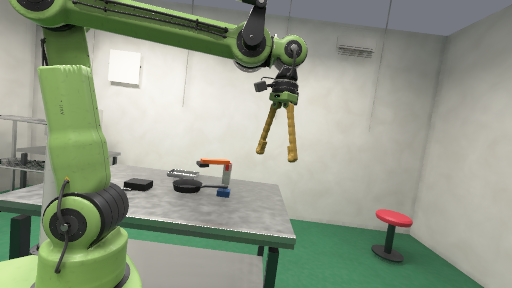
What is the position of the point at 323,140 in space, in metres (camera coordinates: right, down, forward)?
(1.021, -0.053, 3.278)

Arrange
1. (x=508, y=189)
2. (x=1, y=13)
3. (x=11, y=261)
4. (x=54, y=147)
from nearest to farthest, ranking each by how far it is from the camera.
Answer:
(x=54, y=147) < (x=11, y=261) < (x=508, y=189) < (x=1, y=13)

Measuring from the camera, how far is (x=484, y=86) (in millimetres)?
2508

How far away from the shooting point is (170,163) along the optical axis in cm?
334.2

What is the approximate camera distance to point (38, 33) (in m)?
3.225

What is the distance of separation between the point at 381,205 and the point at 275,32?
306.6 centimetres

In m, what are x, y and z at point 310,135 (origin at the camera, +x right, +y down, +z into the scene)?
(0.824, -0.128, 3.276)

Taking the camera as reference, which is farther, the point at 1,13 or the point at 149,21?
the point at 1,13

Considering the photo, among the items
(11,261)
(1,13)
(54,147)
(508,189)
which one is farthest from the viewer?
(1,13)

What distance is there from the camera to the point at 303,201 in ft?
11.005

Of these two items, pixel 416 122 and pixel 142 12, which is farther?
pixel 416 122

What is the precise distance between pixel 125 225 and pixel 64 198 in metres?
0.586

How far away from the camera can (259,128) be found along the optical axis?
3.280 meters

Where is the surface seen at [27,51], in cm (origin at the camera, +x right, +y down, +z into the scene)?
(-331.4, -134.2, 314.3)

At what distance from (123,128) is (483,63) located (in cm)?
482.0

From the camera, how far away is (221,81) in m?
3.236

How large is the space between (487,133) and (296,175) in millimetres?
2238

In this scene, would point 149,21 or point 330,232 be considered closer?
point 149,21

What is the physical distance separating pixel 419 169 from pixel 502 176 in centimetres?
107.9

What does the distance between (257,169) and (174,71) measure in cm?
192.8

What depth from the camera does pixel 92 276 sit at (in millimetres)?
489

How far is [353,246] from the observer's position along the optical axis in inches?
108.60

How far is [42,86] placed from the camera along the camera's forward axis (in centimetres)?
47.0
